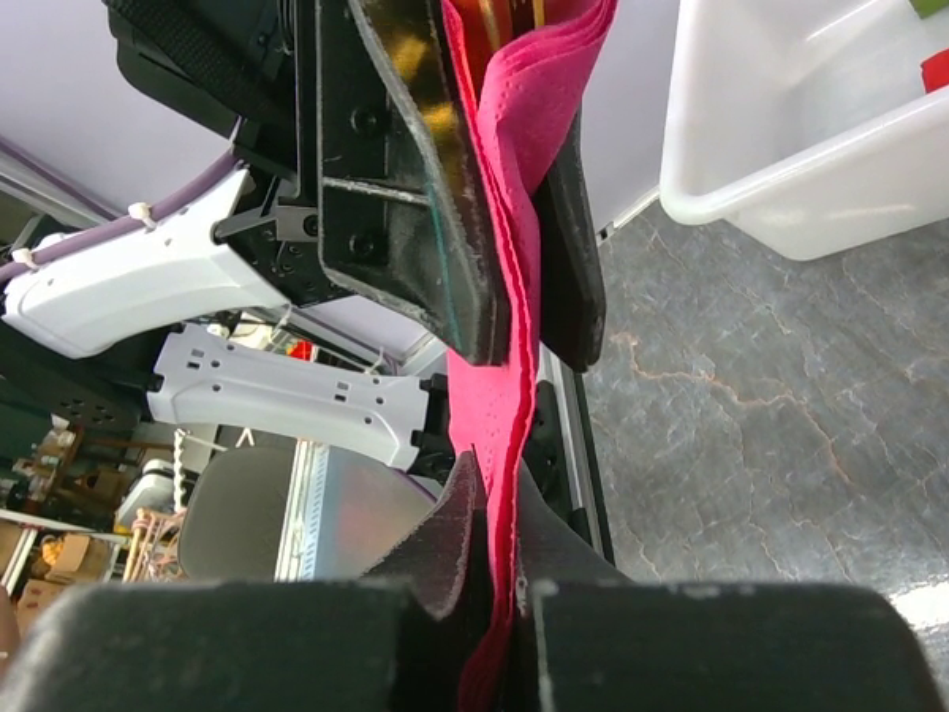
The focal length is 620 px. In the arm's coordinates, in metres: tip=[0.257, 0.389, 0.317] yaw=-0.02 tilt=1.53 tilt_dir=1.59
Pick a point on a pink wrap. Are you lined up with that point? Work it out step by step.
Pink wrap: pixel (535, 78)
Spot straight below the gripper: (902, 665)
Offset right in the image ≈ 0.062 m (as if seen from straight overhead; perspective puts the point's pixel left of the landing spot)
Offset up in the image ≈ 0.026 m
Image right, in the arm's axes = (cos(yaw), sin(yaw)) = (cos(-0.02), sin(-0.02)) = (1.000, -0.020)
Image up, in the arm's axes = (-sin(yaw), cos(yaw)) = (0.020, 1.000)
Move = offset right × image right + offset up × image up = 0.062 × (1.000, -0.020) + 0.026 × (0.020, 1.000) = (0.063, 0.025) m
Goal = tip + move = (0.257, 0.389) + (0.063, 0.025) = (0.320, 0.414) m
Length of the move = √(0.063² + 0.025²) = 0.068 m
Lined up (within 0.02 m)? 0.068 ≥ 0.02, so no
